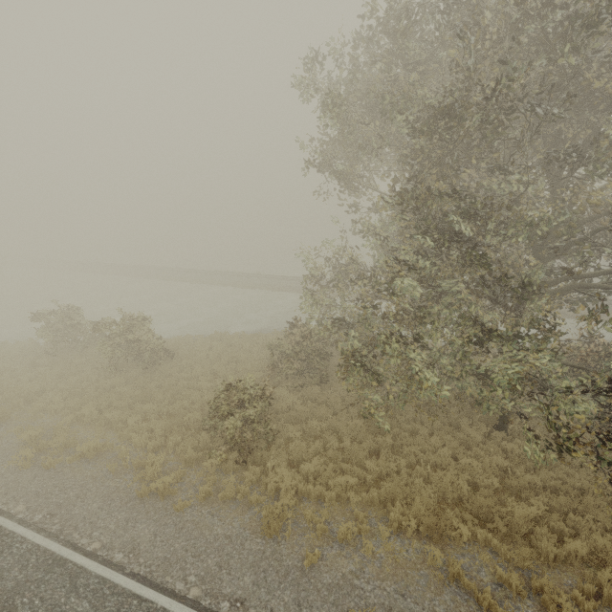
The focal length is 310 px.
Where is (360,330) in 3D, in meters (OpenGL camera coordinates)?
(1.96, -0.89, -11.12)

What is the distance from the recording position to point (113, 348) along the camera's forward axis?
52.0 ft

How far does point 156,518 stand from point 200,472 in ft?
5.29

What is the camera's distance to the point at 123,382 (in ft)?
48.1

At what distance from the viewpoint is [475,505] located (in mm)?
8461

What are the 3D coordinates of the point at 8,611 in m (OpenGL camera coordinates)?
(-5.99, -6.14, -6.15)

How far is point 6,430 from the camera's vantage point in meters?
11.7

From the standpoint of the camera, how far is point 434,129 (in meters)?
7.48

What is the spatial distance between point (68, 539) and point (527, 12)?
1580 centimetres

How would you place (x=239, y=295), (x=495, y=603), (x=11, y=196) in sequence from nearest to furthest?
(x=495, y=603) → (x=239, y=295) → (x=11, y=196)

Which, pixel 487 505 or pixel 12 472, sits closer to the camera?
pixel 487 505

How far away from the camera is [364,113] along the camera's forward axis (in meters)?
10.9

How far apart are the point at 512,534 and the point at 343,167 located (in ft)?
40.7

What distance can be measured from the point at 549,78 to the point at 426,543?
1109cm

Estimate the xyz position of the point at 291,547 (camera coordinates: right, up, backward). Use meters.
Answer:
(-0.37, -5.98, -7.58)

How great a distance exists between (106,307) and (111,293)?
732cm

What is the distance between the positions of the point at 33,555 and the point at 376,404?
9.83m

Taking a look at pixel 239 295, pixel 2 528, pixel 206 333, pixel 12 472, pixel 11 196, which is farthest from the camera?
pixel 11 196

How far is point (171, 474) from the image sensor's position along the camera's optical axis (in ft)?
29.5

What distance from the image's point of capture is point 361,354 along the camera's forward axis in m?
11.4

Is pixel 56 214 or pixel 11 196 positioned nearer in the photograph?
pixel 11 196

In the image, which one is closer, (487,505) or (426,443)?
(487,505)
